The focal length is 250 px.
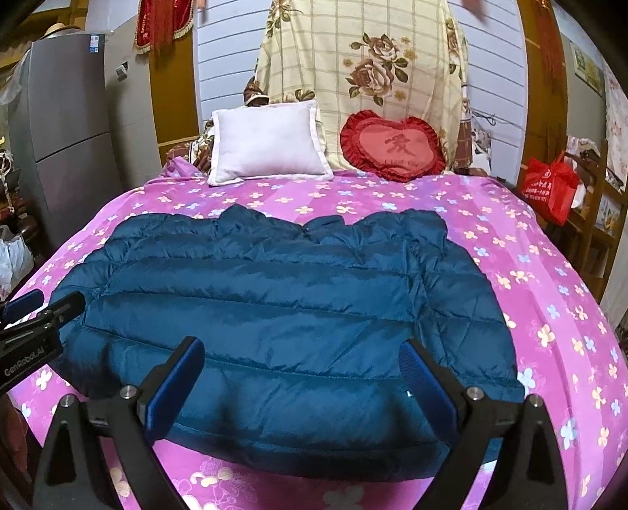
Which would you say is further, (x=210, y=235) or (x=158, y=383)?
(x=210, y=235)

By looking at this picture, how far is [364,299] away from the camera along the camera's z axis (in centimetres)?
20.7

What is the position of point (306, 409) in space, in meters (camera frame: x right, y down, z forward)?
(-0.004, 0.096, 0.133)

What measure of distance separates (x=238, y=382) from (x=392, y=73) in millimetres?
1139

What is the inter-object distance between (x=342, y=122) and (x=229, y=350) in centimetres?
103.3

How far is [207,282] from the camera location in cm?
20.4

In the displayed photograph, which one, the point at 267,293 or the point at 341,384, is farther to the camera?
the point at 267,293

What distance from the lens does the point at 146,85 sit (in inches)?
39.32

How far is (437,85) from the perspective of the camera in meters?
0.77

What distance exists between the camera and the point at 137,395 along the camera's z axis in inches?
2.22

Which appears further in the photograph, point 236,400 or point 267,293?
point 267,293

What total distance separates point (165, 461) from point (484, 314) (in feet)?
1.01

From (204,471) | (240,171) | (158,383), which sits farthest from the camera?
(240,171)

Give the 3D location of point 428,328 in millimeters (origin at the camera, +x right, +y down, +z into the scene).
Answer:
(100, 62, 192)

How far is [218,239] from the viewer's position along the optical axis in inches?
10.10

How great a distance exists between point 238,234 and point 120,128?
5.840 feet

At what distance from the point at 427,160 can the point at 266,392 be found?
1034 mm

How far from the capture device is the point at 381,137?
3.026ft

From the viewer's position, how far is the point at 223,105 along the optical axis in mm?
1078

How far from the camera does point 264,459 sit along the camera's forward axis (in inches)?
4.53

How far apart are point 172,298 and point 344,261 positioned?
0.542ft

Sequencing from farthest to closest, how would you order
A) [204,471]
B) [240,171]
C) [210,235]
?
[240,171]
[210,235]
[204,471]

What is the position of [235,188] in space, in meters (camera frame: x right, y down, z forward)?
(-0.234, -0.204, 0.707)
